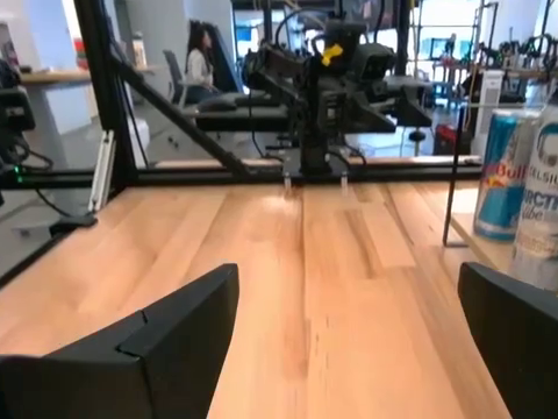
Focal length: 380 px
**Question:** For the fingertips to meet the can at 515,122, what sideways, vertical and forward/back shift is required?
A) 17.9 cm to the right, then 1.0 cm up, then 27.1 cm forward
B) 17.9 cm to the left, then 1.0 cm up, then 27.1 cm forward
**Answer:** A)

